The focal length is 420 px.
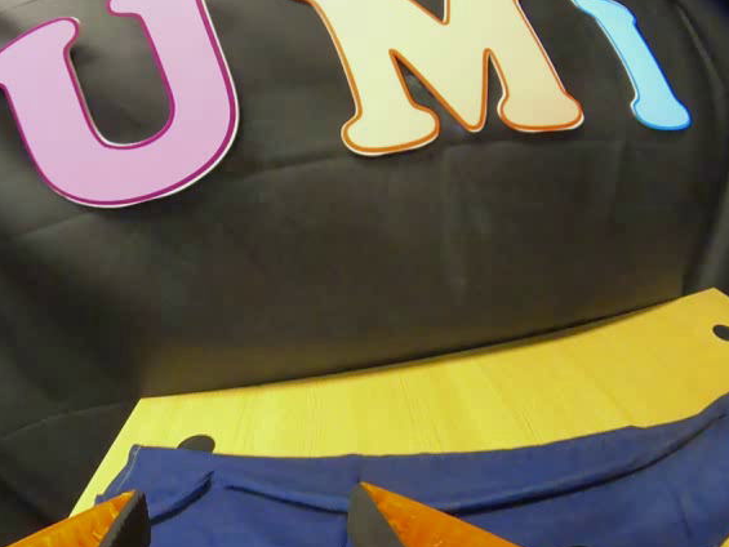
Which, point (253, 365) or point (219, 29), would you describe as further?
point (253, 365)

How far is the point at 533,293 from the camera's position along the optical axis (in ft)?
1.85

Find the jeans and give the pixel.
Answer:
(489, 497)

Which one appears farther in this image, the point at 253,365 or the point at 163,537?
the point at 253,365

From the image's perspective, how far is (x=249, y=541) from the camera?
350 mm

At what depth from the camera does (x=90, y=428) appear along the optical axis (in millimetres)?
505

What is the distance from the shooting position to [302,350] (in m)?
0.54

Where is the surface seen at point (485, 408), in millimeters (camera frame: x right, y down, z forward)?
(166, 186, 493)

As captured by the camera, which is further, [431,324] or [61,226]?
[431,324]

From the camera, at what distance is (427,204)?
484mm

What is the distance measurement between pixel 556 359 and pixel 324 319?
35.9 cm

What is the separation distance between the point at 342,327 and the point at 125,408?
36.2cm

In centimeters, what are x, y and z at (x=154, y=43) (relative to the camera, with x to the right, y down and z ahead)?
(-19.5, -29.3, 33.9)

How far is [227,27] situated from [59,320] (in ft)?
1.56

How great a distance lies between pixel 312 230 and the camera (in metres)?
0.47

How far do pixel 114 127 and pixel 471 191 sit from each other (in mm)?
416

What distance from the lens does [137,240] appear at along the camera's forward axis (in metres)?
0.43

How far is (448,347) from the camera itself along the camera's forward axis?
58.4 centimetres
